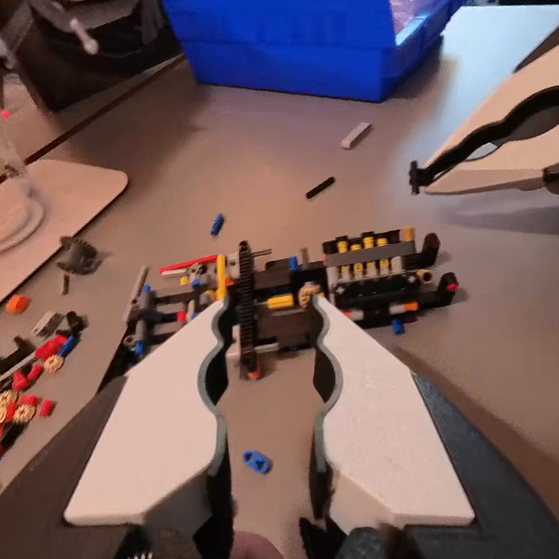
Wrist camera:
Q1. If you stretched a string from pixel [468, 187] straight to pixel [395, 515], how long would it be?
A1. That's roughly 219 millimeters.

Q2. Find the depth of pixel [395, 515].
A2. It's about 57 millimeters away.

Q3. Pixel [248, 525] vs pixel [533, 211], which is nearer the lens?
A3. The nearer one is pixel [248, 525].

Q4. distance from camera to pixel [461, 279]?
A4. Around 244 millimeters.

Q5. Tell me if pixel [437, 159] is beyond 140 millimeters from the camera.
A5. yes

